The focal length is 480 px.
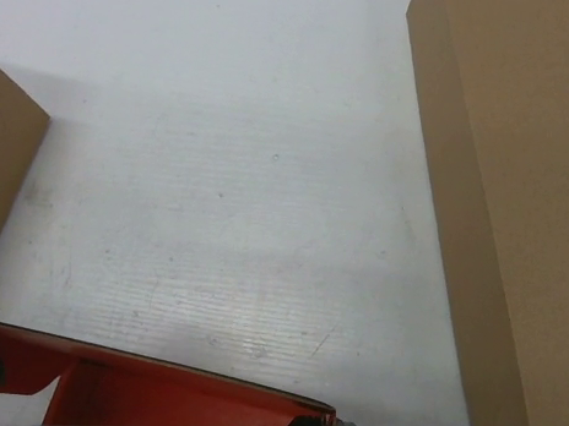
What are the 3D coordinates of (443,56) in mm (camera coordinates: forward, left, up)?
(248, -82, 81)

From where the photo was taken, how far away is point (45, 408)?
255 millimetres

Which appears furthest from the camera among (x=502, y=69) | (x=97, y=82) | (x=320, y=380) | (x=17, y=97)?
(x=97, y=82)

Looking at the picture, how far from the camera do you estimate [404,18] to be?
0.315 meters

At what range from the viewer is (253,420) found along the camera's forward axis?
0.762 feet

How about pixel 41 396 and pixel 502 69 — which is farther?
pixel 41 396

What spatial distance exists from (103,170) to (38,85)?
0.077 metres

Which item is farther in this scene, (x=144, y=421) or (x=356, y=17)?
(x=356, y=17)

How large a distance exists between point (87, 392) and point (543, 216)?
9.08 inches

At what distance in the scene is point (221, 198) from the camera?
11.22 inches

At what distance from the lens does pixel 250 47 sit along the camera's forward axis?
0.317 meters

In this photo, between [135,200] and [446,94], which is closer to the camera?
[446,94]

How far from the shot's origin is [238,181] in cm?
28.8

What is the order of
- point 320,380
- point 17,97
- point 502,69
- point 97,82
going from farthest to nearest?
1. point 97,82
2. point 17,97
3. point 320,380
4. point 502,69

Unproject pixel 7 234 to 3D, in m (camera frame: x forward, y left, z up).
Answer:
(0.288, 0.158, -0.013)

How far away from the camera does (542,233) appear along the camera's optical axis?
199 millimetres

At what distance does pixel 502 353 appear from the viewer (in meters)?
0.198

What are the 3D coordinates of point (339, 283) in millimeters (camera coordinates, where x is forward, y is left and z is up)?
(263, -30, -39)

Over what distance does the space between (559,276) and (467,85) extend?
0.098 metres

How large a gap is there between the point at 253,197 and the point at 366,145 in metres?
0.074

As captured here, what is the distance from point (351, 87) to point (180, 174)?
0.384 feet

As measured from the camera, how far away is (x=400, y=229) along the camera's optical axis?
27.0cm

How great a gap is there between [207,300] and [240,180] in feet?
0.237
